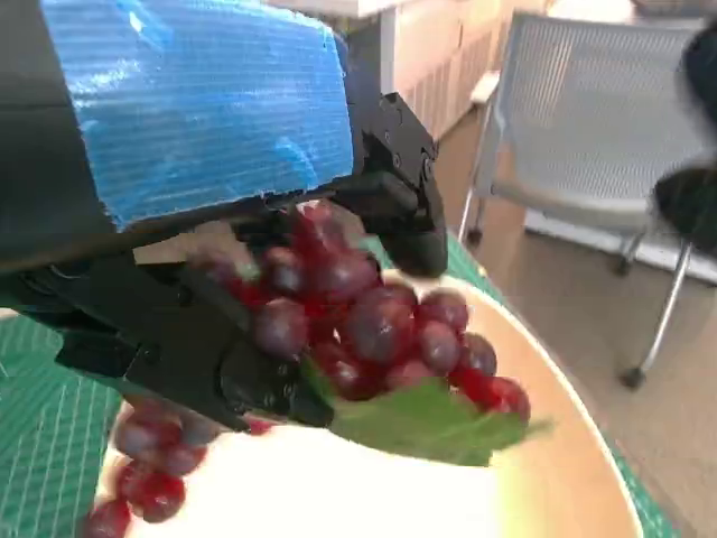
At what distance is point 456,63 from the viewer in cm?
205.4

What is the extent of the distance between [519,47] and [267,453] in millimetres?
879

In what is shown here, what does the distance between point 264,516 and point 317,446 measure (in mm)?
48

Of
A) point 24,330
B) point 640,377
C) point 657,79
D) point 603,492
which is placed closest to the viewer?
point 603,492

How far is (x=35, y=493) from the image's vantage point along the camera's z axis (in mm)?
247

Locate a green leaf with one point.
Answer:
(431, 420)

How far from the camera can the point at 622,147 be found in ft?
2.918

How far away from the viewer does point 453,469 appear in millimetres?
255

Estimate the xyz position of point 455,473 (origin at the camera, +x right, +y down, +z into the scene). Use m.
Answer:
(0.057, 0.117, 0.253)

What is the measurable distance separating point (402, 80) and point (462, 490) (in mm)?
1682

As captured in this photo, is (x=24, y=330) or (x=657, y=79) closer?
(x=24, y=330)

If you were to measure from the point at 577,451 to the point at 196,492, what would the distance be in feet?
0.678

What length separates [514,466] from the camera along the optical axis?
0.250 metres

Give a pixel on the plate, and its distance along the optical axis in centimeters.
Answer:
[561, 482], 22.8 centimeters

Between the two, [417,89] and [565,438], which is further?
[417,89]

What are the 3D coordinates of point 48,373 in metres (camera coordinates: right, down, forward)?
(-0.220, 0.073, 0.310)

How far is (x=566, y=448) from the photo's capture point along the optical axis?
0.229 metres

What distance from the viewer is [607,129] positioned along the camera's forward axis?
0.880m

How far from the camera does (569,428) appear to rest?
229 mm
